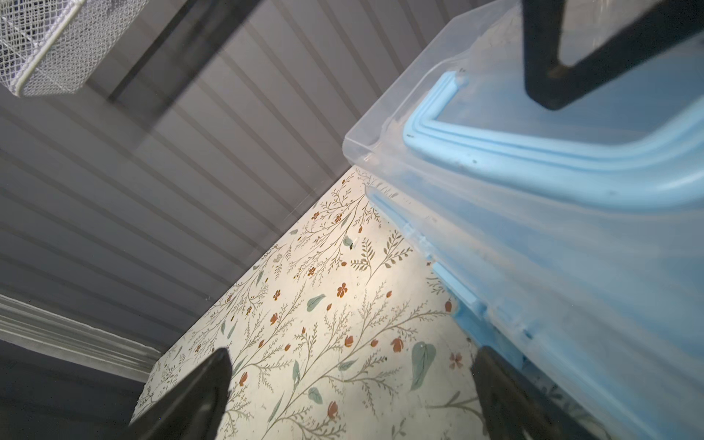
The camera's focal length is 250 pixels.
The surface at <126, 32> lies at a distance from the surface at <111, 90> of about 81 millimeters.
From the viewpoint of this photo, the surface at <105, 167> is 414 millimeters away.
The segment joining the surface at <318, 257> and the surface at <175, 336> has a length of 495 millimeters.
